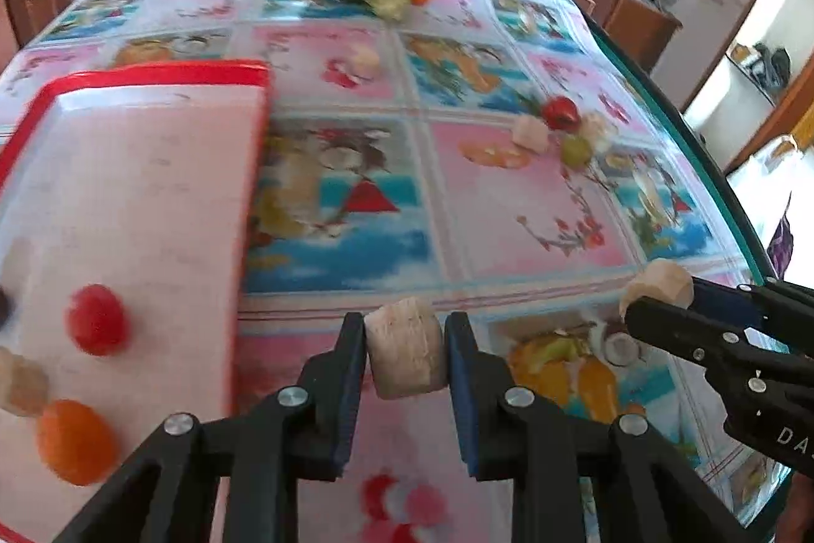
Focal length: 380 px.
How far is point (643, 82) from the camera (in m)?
0.429
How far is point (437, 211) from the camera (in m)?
0.220
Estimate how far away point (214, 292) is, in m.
0.162
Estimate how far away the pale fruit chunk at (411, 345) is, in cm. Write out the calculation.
True size ≈ 2.1 cm
Edge pixels: (369, 354), (442, 340)
Size in the image = √((442 − 369)² + (354 − 340)²) = 74 px
Depth = focal length × true size / size in the image = 380 × 2.1 / 74 = 10.8 cm
